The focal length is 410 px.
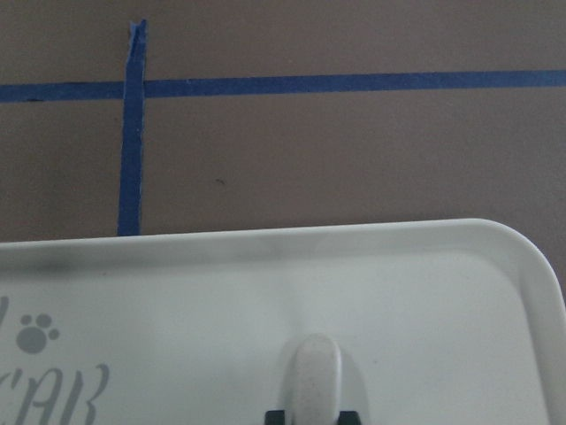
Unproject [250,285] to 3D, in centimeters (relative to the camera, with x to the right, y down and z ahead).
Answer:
(-1.4, 3.0, 17.7)

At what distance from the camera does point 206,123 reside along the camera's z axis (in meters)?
0.201

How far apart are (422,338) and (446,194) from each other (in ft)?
0.226

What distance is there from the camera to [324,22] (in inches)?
8.77

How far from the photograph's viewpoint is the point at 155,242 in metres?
0.172

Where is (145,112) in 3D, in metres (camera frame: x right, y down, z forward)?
(-0.067, -0.050, 0.201)

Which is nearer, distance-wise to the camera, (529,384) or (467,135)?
(529,384)

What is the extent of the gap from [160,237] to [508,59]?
0.203m

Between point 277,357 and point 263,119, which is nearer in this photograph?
point 277,357

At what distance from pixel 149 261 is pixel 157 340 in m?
0.033

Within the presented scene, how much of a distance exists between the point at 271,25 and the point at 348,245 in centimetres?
12.6

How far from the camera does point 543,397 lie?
0.170 m

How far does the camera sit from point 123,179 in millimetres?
190

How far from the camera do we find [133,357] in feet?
0.544

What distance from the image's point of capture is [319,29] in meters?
0.221

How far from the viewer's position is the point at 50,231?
0.595 feet

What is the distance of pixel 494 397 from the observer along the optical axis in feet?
0.556

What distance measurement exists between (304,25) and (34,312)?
0.190m

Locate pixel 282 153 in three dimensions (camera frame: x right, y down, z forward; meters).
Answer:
(0.000, -0.030, 0.199)

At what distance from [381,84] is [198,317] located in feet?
0.479
